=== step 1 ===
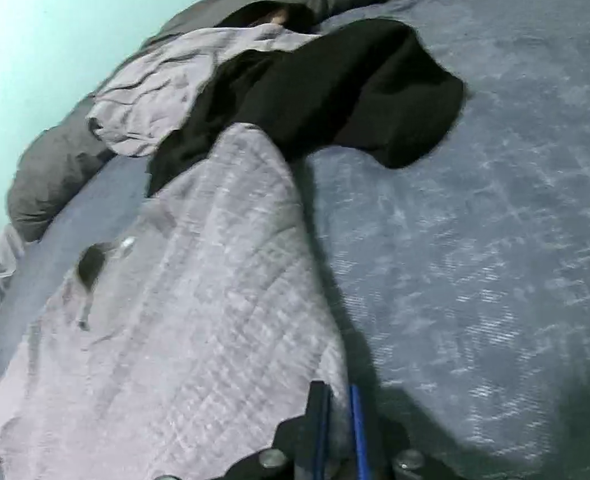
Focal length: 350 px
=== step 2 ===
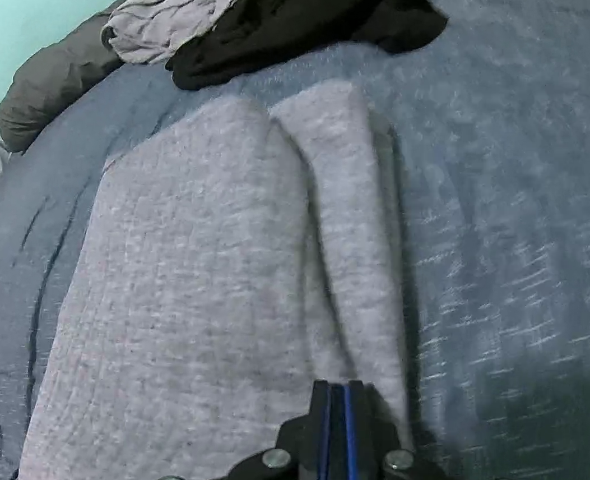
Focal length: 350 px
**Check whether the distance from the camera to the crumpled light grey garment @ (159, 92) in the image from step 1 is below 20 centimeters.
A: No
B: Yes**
A

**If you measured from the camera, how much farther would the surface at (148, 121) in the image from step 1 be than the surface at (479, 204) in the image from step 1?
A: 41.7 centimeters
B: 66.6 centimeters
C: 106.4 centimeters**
A

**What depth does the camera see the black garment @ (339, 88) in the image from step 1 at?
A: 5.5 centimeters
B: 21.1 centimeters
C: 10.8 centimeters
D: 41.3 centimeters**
B

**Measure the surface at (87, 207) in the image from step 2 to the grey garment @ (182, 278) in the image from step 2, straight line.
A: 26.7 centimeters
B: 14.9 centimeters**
A

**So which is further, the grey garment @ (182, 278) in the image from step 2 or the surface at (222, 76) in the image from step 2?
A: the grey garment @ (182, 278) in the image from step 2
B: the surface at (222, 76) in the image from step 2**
B

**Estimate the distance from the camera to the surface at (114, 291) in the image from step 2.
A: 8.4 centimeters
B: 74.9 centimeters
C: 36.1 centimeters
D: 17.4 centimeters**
D

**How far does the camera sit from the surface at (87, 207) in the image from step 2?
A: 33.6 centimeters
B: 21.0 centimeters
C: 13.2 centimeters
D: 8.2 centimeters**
A

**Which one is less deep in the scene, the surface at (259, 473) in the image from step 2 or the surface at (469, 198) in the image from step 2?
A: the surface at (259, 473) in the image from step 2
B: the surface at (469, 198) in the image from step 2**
A

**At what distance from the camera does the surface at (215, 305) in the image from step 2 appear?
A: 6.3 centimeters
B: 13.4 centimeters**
B

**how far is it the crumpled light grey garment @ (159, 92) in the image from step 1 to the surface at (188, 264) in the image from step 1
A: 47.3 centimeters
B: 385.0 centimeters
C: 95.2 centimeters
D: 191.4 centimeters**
A

